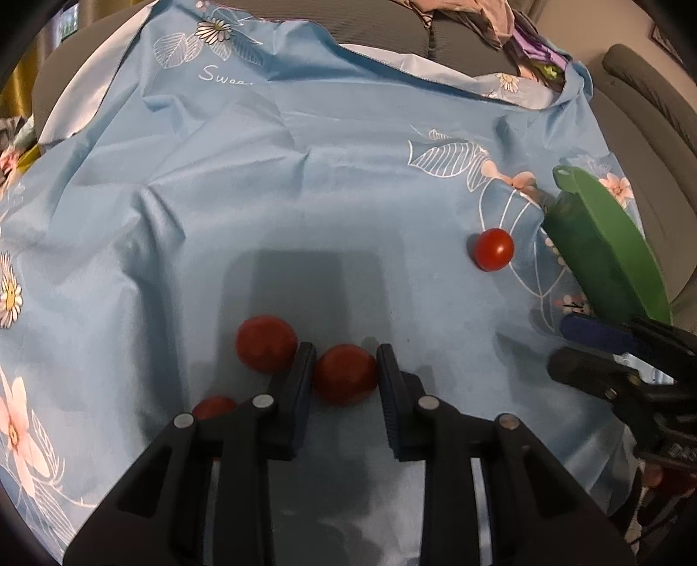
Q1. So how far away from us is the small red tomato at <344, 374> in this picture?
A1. In this image, the depth of the small red tomato at <344, 374> is roughly 103 millimeters.

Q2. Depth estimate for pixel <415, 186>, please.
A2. The depth at pixel <415, 186> is 195 millimeters.

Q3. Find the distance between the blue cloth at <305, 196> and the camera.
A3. From where the picture was taken, the blue cloth at <305, 196> is about 170 millimeters away.

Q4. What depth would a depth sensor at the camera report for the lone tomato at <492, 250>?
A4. The distance between the lens and the lone tomato at <492, 250> is 163 millimeters.

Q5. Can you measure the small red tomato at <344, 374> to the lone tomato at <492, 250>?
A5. As the crow flies, the small red tomato at <344, 374> to the lone tomato at <492, 250> is 131 millimeters.

